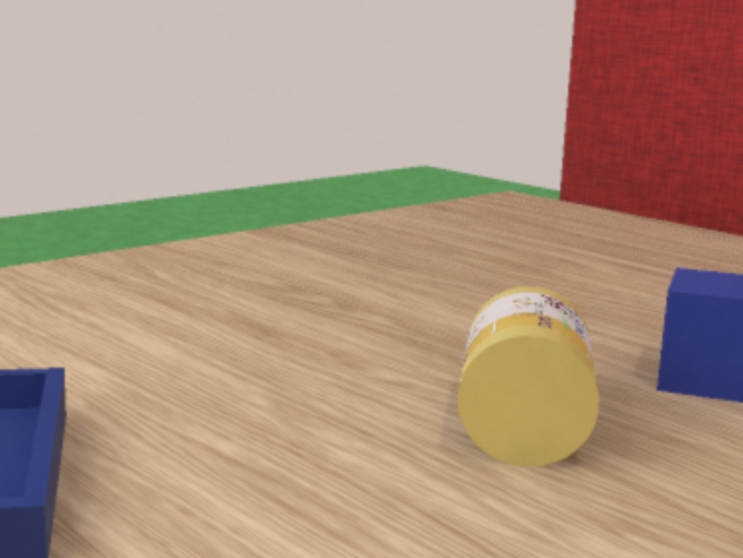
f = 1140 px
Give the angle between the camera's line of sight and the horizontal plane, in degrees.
15

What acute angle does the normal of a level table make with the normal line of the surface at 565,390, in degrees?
90

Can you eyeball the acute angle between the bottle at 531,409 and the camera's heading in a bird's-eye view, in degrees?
7

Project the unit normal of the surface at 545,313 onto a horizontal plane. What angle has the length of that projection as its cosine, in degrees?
79

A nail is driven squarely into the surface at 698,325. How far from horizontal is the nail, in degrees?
0

